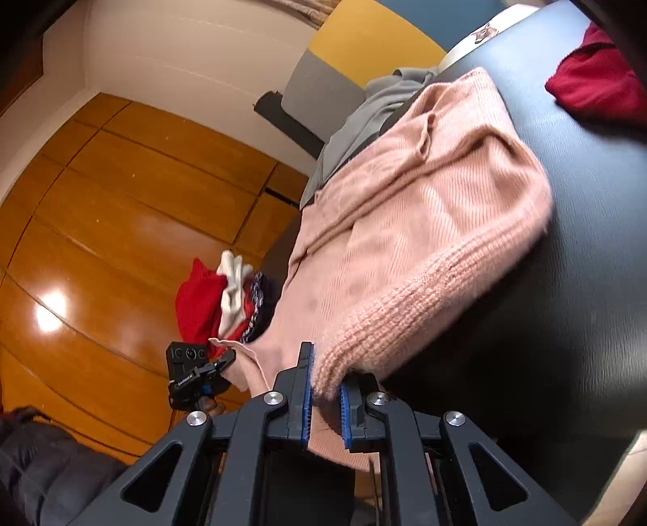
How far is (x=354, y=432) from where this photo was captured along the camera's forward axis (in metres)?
0.065

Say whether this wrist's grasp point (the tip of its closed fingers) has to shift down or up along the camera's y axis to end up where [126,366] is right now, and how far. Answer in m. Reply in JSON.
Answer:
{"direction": "down", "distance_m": 0.383}

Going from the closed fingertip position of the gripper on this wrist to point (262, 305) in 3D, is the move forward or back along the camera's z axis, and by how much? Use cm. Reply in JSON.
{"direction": "forward", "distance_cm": 55.0}

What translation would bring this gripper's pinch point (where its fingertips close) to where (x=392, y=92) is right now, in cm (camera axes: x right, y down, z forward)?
(23.5, -68.9, 51.2)

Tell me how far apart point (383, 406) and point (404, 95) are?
0.889 m

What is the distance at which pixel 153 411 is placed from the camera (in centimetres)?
91.8

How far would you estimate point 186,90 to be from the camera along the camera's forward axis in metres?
1.101

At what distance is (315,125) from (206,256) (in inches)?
35.22

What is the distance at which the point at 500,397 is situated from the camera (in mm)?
94

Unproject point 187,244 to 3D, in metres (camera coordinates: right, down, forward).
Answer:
(-0.736, -0.210, 1.199)

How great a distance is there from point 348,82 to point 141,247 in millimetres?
1293

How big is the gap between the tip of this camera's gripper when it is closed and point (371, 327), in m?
0.048

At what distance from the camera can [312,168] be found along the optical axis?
165.8 centimetres

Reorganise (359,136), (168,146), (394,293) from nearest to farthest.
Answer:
(394,293) < (359,136) < (168,146)

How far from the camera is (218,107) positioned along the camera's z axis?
1252 mm

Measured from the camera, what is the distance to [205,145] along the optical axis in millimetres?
1376

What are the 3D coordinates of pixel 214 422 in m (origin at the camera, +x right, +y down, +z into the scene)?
(-0.034, 0.044, 0.065)

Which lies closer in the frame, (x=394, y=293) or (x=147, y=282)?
(x=394, y=293)

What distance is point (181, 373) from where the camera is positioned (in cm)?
37.4

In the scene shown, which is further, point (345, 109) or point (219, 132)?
point (219, 132)

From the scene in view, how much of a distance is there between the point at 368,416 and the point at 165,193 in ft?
5.144

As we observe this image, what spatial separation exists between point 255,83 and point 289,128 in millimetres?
389

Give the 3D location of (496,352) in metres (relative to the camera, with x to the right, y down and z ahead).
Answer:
(0.089, 0.035, 0.103)

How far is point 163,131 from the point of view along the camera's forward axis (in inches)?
48.23

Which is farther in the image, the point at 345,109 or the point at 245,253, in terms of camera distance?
the point at 245,253

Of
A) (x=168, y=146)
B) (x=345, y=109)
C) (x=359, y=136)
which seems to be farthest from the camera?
(x=168, y=146)

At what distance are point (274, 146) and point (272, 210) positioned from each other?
51.0 cm
